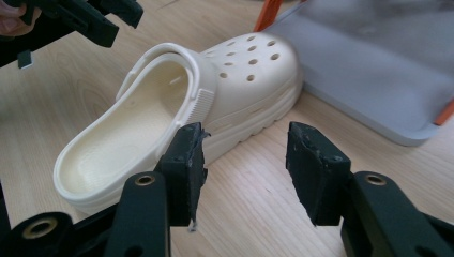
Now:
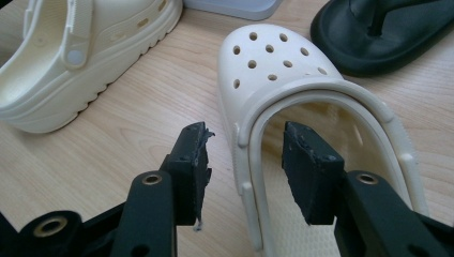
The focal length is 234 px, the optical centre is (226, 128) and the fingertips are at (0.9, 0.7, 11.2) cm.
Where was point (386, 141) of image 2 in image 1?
out of view
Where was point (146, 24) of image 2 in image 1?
[258, 111]
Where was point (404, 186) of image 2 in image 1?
out of view
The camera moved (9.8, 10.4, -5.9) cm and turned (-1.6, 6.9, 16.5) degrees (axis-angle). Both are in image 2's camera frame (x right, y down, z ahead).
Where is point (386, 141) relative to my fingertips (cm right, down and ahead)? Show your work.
Match in image 1: out of view, so can't triangulate
Depth by eye ~ 10.3 cm
Right of the camera = (x - centre x) * depth / focal length = (386 - 226) * 10.3 / 234 = 7.0 cm
Down from the camera = (y - centre y) * depth / focal length = (141 - 128) * 10.3 / 234 = 0.6 cm
From the fingertips = (right, down, depth) - fingertips = (7.0, 0.6, 10.3) - (0.9, 0.7, 11.2) = (6.1, -0.1, -0.9) cm
Would closing now pinch that exact spot? no
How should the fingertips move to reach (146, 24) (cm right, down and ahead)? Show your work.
Match in image 1: (258, 111)
Lens distortion: small
Without the rotation = (258, 111) rotated by (1.6, -6.9, -16.5) degrees = (223, 100)
Parallax in x = 223 - 146 = 77 px
Pixels from centre = 223 - 226 = -3 px
Depth = (focal length * move right - pixels from centre * move ahead) / parallax = (234 * 9.8 - (-3) * (-5.9)) / 77 = (2293.2 - 17.7) / 77 = 2275.5 / 77 = 29.6 cm
Right of the camera ~ -10.2 cm
Down from the camera ~ -13.3 cm
From the fingertips = (right, down, depth) - fingertips = (-10.2, -13.3, 29.6) - (0.9, 0.7, 11.2) = (-11.1, -14.0, 18.4) cm
Would closing now pinch that exact spot? no
